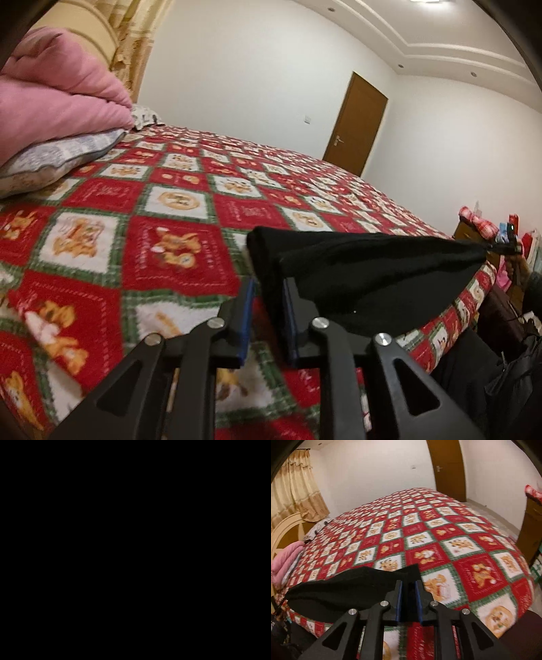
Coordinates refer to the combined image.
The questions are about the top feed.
Query: Checking: how far is pixel (342,184) from my camera right now?
A) 0.83 meters B) 1.53 meters C) 2.83 meters D) 5.23 meters
Result: A) 0.83 meters
Query: Say the depth of the brown door located at (355,124).
A) 1.65 meters B) 6.80 meters C) 4.25 meters D) 2.65 meters
Result: D) 2.65 meters
Query: At what distance from the camera does pixel (403,92) appear?
A) 3.43 meters B) 7.85 meters C) 5.19 meters D) 2.27 meters
Result: D) 2.27 meters
Query: Depth of pixel (382,139) from the viewer?
A) 2.80 meters B) 4.95 meters
Result: A) 2.80 meters
Query: Give me the direct distance from pixel (382,139) to the brown door located at (355,124).
A) 0.89 meters B) 1.36 meters C) 0.59 meters D) 0.39 meters
Result: C) 0.59 meters
